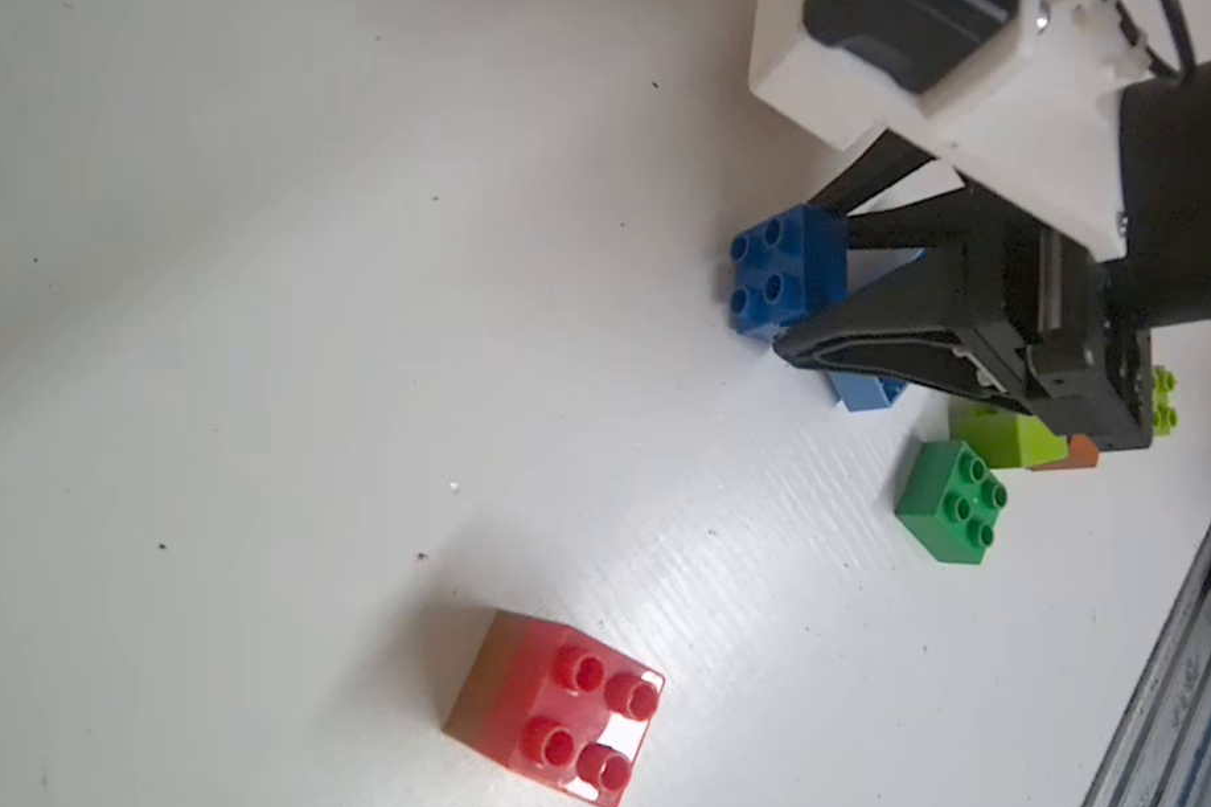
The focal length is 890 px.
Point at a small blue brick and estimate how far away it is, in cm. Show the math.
Position in the image: (793, 253)
Edge pixels: (729, 301), (846, 236)
Size in the image = sqrt((846 - 729)^2 + (301 - 236)^2) = 134 px
Real size ≈ 4.1 cm
Depth = focal length * real size / size in the image = 890 * 4.1 / 134 = 27.2 cm
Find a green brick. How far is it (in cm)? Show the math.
Position in the image: (952, 500)
Edge pixels: (931, 552), (975, 451)
Size in the image = sqrt((975 - 931)^2 + (552 - 451)^2) = 110 px
Real size ≈ 3.8 cm
Depth = focal length * real size / size in the image = 890 * 3.8 / 110 = 30.7 cm
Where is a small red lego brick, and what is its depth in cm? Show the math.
Position in the image: (555, 704)
Edge pixels: (472, 668), (641, 743)
Size in the image = sqrt((641 - 472)^2 + (743 - 668)^2) = 185 px
Real size ≈ 4.5 cm
Depth = focal length * real size / size in the image = 890 * 4.5 / 185 = 21.6 cm
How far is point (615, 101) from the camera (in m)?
0.260
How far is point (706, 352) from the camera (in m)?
0.276
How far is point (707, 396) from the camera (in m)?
0.276
